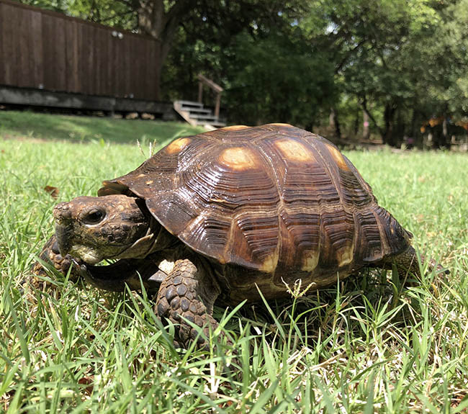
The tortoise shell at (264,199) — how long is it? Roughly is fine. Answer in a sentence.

From one end to the other, the tortoise shell at (264,199) is roughly 20 cm.

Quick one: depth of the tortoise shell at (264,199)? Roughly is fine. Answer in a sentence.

In this image, the depth of the tortoise shell at (264,199) is roughly 39 cm.

